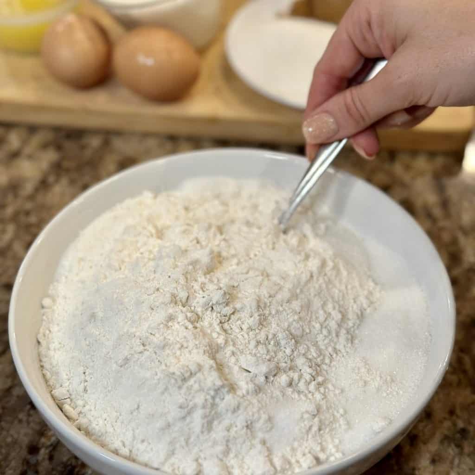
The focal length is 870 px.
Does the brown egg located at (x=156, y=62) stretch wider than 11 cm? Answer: no
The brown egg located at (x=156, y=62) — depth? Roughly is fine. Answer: It's about 0.55 m away.
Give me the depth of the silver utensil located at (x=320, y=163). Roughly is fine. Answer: Somewhere near 0.45 m.
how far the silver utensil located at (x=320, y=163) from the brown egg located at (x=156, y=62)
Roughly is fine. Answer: They're about 0.16 m apart.
